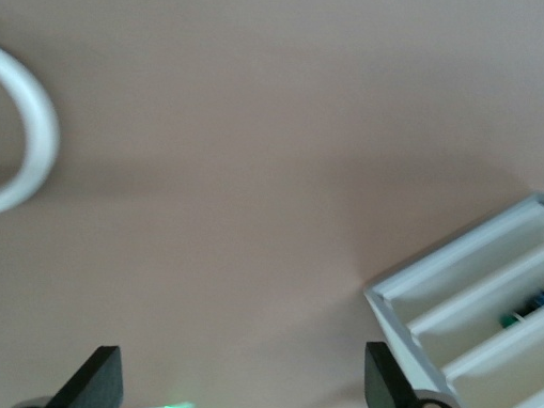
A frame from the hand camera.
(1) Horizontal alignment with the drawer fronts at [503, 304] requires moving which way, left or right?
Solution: Right
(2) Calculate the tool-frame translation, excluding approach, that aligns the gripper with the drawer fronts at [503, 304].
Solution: 0.281 metres to the right, 0.091 metres down
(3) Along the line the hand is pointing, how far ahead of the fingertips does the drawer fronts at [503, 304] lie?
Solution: 0.309 metres
